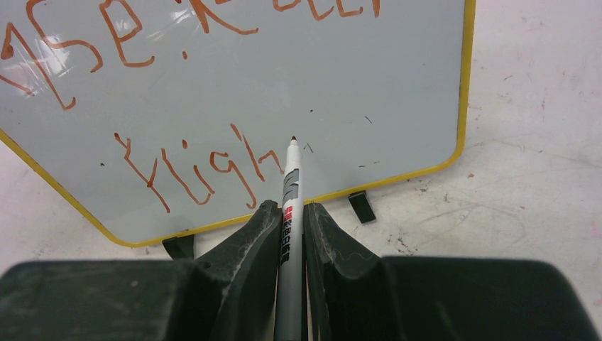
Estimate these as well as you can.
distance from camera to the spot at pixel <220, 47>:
17.4 cm.
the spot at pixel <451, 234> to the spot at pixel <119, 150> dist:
25.2 cm.
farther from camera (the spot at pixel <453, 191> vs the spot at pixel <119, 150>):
The spot at pixel <453, 191>.
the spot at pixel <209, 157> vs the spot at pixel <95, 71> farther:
The spot at pixel <209, 157>.
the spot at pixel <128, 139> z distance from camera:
20.7 cm.
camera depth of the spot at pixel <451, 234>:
23.8 cm.
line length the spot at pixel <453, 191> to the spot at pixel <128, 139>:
25.0 cm.
